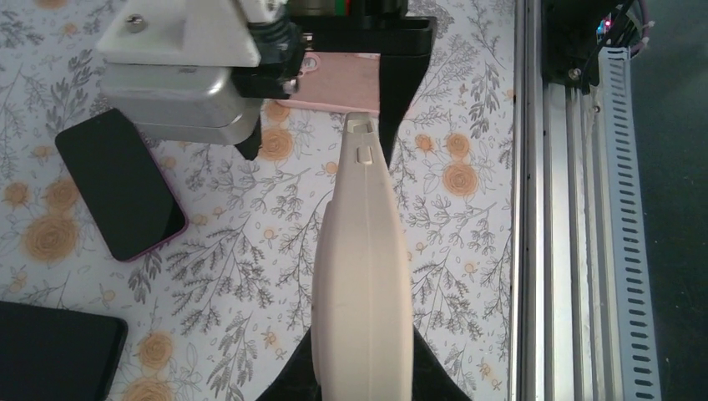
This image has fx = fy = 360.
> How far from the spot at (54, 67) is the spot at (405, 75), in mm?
411
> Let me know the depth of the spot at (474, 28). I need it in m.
0.459
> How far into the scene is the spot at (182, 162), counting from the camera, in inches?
14.2
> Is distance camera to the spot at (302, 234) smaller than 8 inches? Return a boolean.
false
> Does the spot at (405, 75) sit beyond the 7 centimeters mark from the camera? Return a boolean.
true
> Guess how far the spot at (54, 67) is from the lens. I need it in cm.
37.4
